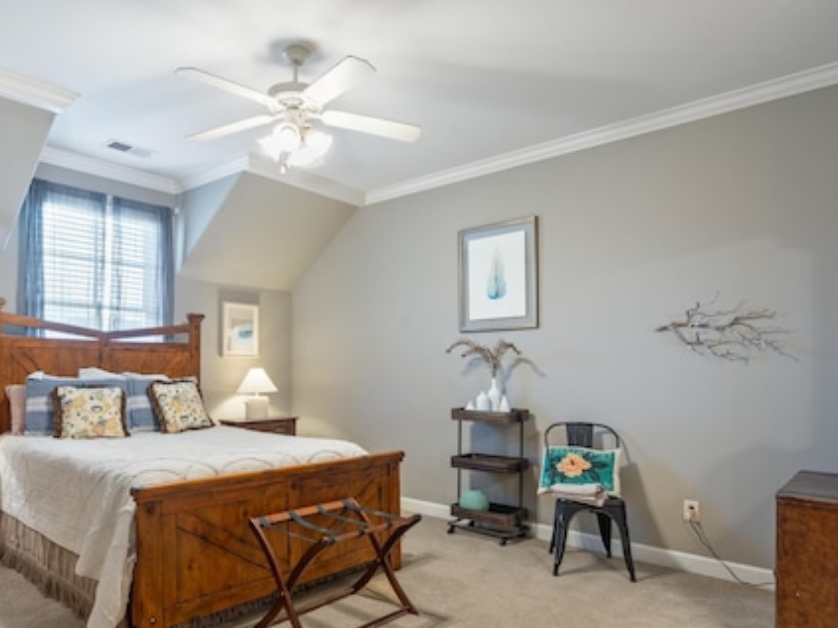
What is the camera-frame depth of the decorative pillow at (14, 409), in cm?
399.8
